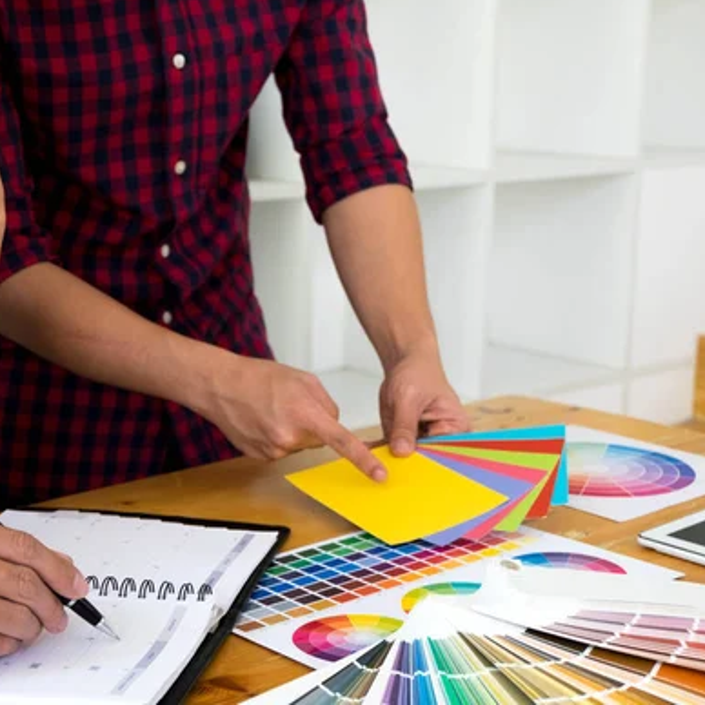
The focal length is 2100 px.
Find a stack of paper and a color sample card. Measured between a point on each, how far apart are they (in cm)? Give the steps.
Stack of paper: pixel (447, 484), depth ≈ 135.5 cm
Color sample card: pixel (391, 587), depth ≈ 121.8 cm
Gap in the image plane ≈ 7.2 cm
Depth gap = 135.5 - 121.8 = 13.7 cm
Total distance = √(gap in the image plane² + depth gap²) = √(7.2² + 13.7²) = 15.5 cm
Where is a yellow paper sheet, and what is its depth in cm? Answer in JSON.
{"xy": [398, 496], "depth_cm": 134.5}
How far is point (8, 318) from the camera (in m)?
1.51
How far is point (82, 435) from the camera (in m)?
1.59
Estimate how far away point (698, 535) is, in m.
1.29
